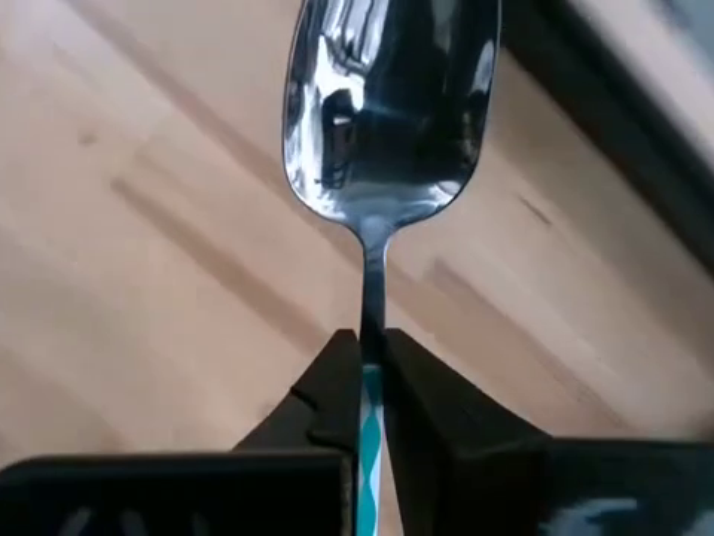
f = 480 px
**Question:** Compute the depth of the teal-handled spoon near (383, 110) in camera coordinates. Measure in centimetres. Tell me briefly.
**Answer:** Somewhere near 9.9 cm.

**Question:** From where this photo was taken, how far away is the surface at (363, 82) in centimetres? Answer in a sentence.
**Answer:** Its depth is about 9.8 cm.

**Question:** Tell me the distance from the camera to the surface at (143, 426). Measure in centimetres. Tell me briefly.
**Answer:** Approximately 22.3 cm.

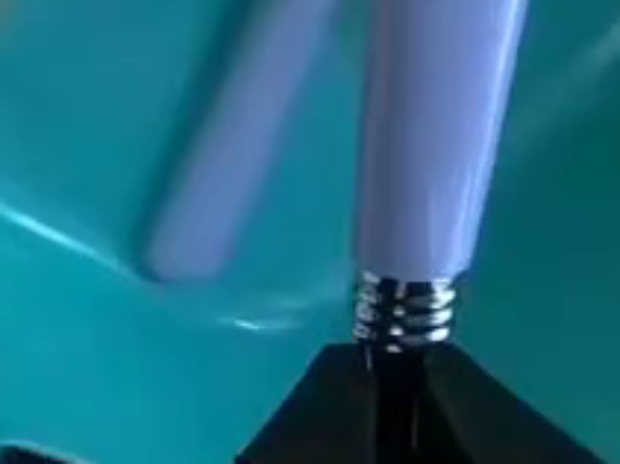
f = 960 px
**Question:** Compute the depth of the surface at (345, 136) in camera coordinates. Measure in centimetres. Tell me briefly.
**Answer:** Somewhere near 21.4 cm.

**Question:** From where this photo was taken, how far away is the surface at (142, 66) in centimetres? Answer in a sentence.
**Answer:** Its depth is about 18.9 cm.

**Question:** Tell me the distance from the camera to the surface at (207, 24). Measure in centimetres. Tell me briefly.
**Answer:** Approximately 18.7 cm.

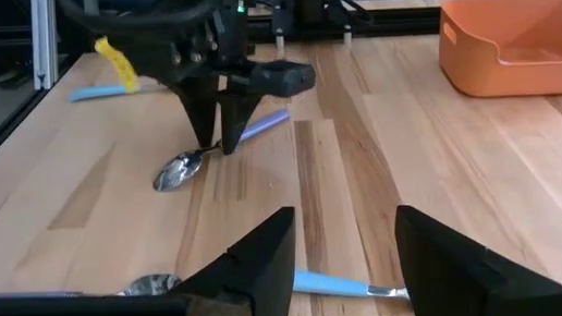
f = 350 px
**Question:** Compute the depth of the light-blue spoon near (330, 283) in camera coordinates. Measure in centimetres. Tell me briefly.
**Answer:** Somewhere near 24.0 cm.

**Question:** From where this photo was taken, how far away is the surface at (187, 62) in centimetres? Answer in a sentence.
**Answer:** Its depth is about 26.4 cm.

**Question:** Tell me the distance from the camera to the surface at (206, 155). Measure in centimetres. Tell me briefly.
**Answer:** Approximately 36.4 cm.

